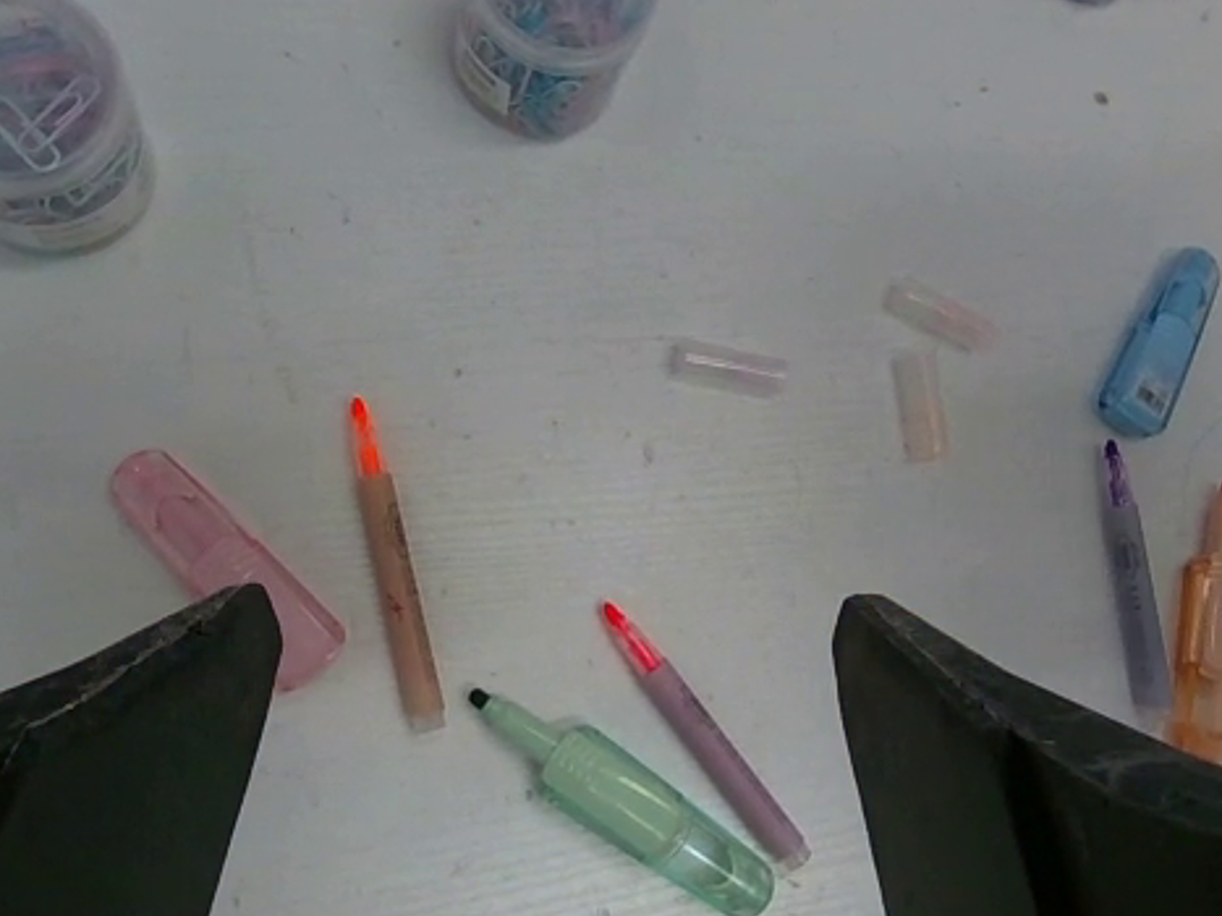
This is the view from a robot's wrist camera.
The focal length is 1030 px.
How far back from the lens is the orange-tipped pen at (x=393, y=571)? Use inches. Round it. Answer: Around 12 inches.
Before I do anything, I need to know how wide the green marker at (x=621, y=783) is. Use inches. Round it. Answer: Around 1 inch.
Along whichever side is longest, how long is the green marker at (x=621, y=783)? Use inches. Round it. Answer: Around 5 inches.
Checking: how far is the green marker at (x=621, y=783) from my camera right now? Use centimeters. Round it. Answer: Around 32 centimeters.
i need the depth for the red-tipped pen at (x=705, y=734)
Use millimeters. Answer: Around 332 millimeters.
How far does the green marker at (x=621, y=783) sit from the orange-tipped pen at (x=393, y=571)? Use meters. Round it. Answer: Around 0.10 meters.
